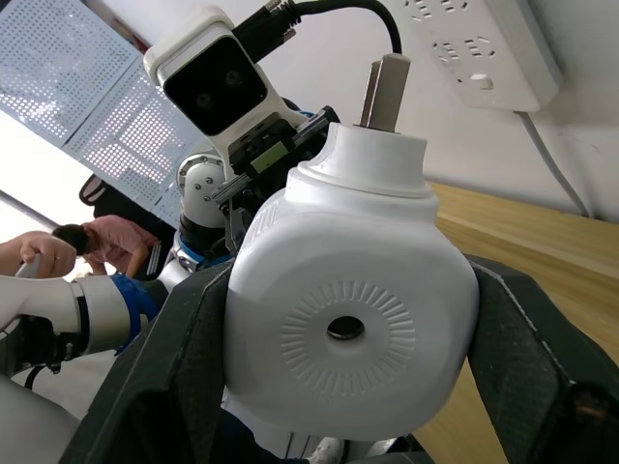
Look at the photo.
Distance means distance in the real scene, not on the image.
Prompt: Calculate the distance from the spot at (519, 128) to the spot at (367, 170).
Response: Roughly 13.3 in

Prompt: From the camera's point of view, which is nearer: the spot at (561, 341) or the spot at (17, 64)?
Response: The spot at (561, 341)

Prompt: Which of the spot at (519, 128) and the spot at (381, 390) is at the greater distance from the camera?
Response: The spot at (519, 128)

Prompt: What's the spatial distance between the spot at (303, 224) and the spot at (561, 341)?
Response: Roughly 2.0 in

